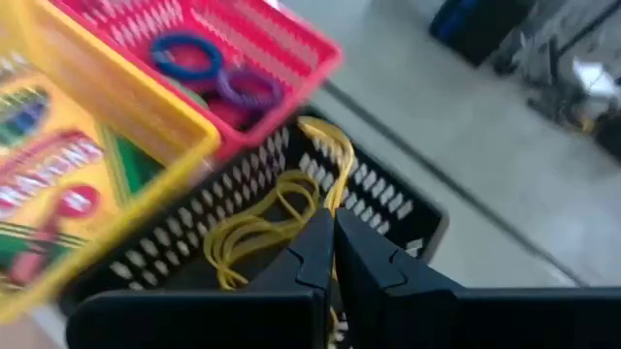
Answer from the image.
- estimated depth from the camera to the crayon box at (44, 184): 5.8in
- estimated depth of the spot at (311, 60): 9.5in
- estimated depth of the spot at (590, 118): 91.5in
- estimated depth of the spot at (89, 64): 6.9in
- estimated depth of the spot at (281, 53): 9.9in
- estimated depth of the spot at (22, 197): 5.6in
